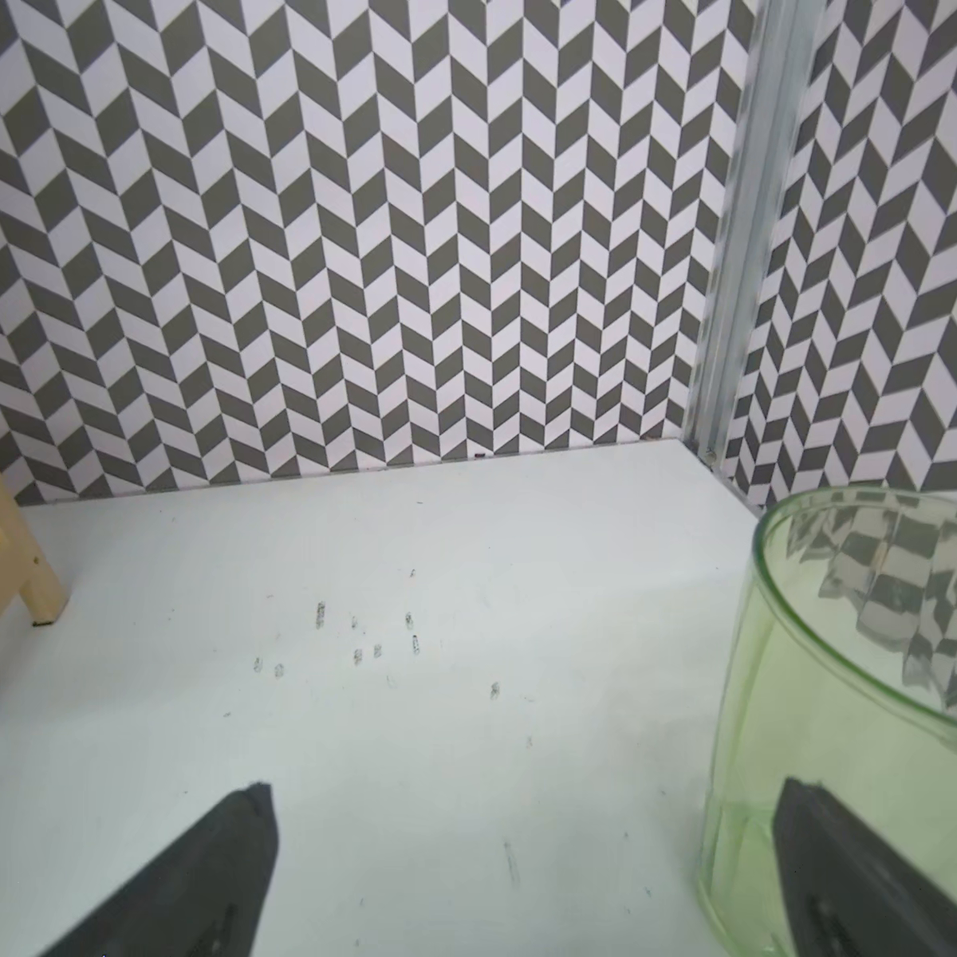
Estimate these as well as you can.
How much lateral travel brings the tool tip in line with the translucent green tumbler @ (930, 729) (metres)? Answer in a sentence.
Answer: For the fingers to line up with the translucent green tumbler @ (930, 729), the hand should shift 0.078 metres right.
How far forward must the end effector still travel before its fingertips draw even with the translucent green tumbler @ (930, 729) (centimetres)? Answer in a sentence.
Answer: Depth-wise, along the approach, the translucent green tumbler @ (930, 729) lies in front of the fingers by 0.8 centimetres.
